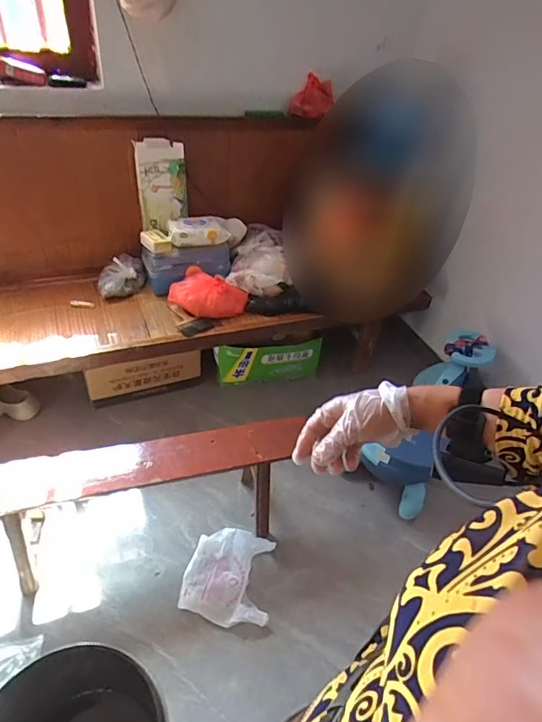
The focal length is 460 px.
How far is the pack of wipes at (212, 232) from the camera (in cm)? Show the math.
Edges: (167, 232), (246, 232)
Physical size ≈ 30.2 cm
Apparent size = 246 − 167 = 79 px
Depth = focal length × physical size / apparent size = 460 × 30.2 / 79 = 175.8 cm
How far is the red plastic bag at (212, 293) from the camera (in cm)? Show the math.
Edges: (174, 282), (239, 315)
Physical size ≈ 26.9 cm
Apparent size = √((239 − 174)² + (315 − 282)²) = 73 px
Depth = focal length × physical size / apparent size = 460 × 26.9 / 73 = 169.5 cm
